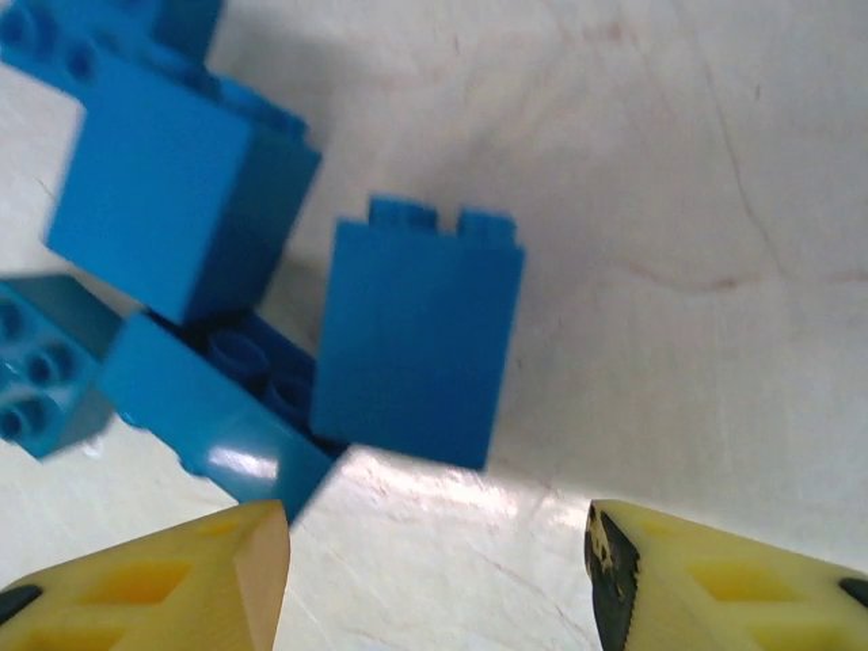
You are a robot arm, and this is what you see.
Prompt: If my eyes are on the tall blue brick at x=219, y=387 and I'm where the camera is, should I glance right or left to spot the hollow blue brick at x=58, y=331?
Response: left

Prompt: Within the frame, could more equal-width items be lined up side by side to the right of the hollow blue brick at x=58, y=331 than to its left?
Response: yes

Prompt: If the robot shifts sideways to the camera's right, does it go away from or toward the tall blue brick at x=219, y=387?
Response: away from

